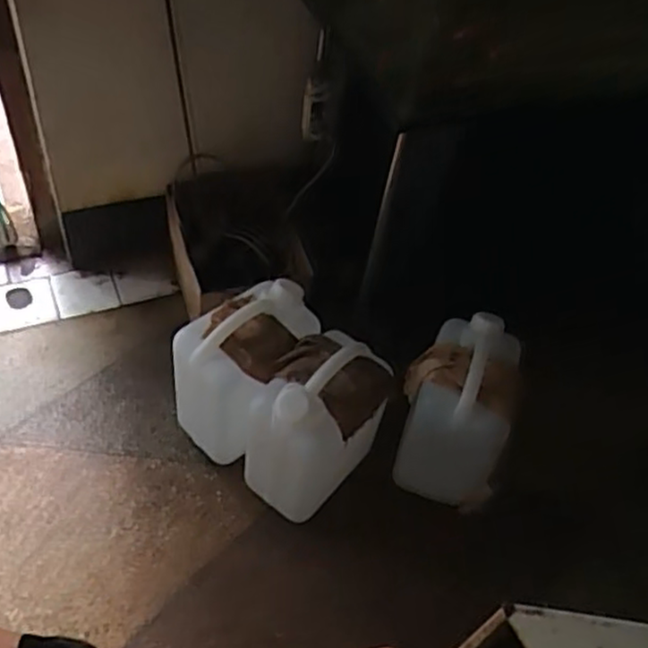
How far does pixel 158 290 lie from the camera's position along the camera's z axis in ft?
6.583

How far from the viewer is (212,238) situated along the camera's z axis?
1.890 m

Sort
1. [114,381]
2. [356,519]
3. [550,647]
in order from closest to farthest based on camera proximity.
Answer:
[550,647] < [356,519] < [114,381]

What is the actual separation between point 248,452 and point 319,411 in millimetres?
278

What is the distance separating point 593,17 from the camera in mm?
1346

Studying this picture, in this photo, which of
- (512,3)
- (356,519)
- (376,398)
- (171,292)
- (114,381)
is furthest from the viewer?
(171,292)

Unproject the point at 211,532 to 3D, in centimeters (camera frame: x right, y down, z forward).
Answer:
(-24.5, 45.6, 155.5)

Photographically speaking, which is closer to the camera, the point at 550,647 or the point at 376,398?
the point at 550,647

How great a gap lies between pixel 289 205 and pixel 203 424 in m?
0.598

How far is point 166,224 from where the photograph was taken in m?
1.898

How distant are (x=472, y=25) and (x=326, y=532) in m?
1.059

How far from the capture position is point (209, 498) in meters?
1.608

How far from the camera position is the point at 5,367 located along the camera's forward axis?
5.831 ft

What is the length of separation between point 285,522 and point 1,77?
119.7cm

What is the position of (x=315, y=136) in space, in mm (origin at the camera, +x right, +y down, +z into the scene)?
(-21, -467, 1802)

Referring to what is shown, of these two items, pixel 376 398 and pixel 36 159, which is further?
pixel 36 159

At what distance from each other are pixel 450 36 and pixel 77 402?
3.846 feet

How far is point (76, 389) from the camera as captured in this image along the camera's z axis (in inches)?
69.08

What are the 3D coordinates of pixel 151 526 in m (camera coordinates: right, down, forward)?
(-0.373, 0.440, 1.549)

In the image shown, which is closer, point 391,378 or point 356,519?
point 391,378

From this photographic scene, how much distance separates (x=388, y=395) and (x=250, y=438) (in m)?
0.321

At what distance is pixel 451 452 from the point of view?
1.502 m

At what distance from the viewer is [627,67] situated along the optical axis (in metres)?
1.462
